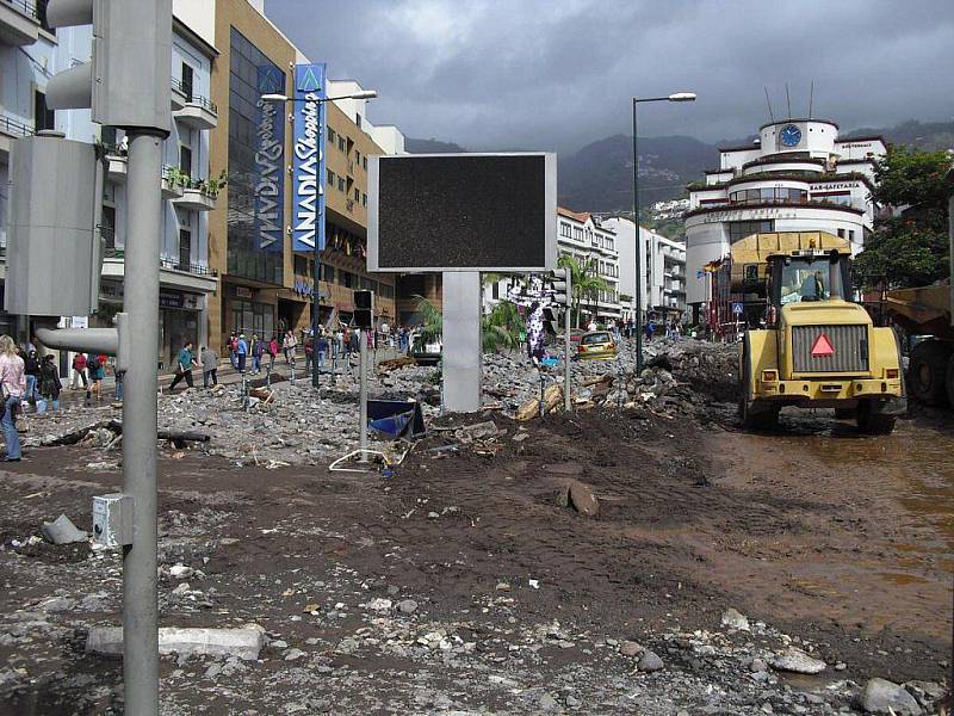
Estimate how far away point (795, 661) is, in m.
4.934
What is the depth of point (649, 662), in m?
4.900
